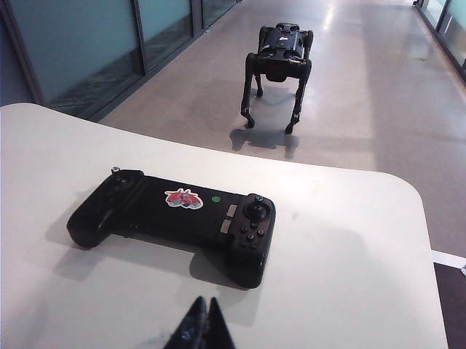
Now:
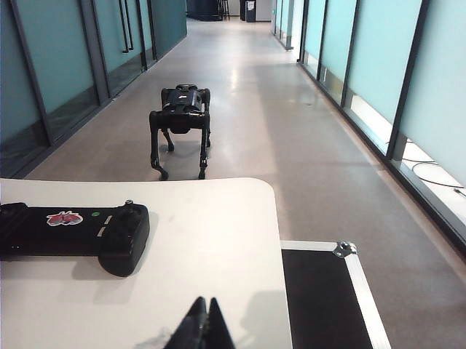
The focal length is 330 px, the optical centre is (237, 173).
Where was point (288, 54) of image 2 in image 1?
out of view
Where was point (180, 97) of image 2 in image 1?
[280, 38]
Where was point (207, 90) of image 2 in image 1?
[310, 32]
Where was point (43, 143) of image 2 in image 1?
[138, 71]
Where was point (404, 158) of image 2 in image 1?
out of view
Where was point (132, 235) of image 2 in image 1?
[261, 241]
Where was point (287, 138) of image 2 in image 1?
[390, 98]
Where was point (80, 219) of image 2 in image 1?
[200, 203]
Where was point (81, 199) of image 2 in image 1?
[195, 172]
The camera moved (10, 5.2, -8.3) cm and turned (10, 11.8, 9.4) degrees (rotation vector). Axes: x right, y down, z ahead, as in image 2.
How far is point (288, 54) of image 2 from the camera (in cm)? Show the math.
Match in image 1: out of view, so can't triangulate
Depth by eye ≈ 549.6 cm
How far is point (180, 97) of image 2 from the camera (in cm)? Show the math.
Match in image 1: (280, 38)
Lens distortion: small
Corrected for the turn = (280, 38) rotated by (-10, -11.8, -9.4) degrees = (195, 102)
Disparity in x = 195 - 180 = 15 px
Pixels from centre = 195 - 237 = -42 px
Depth = (focal length · move right - pixels from centre · move ahead) / disparity = (330 · 10 - (-42) · (-8.3)) / 15 = (3300 - 348.6) / 15 = 2951.4 / 15 = 196.8 cm
